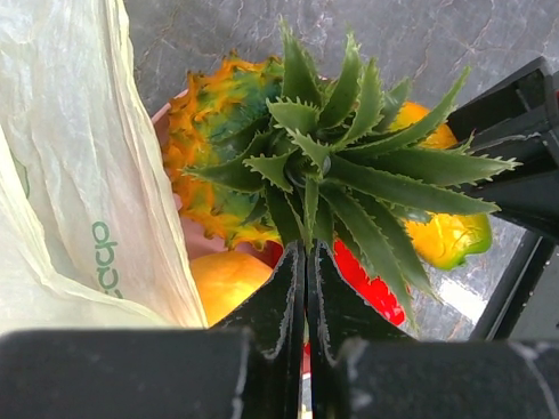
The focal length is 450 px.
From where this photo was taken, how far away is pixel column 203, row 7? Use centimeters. 29.1 cm
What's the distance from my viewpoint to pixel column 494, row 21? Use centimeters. 36.0 cm
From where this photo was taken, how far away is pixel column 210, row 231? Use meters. 0.223 m
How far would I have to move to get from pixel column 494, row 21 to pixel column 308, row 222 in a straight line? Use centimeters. 31.8 cm
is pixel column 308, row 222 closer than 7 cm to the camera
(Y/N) N
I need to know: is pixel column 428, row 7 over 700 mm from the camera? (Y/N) N
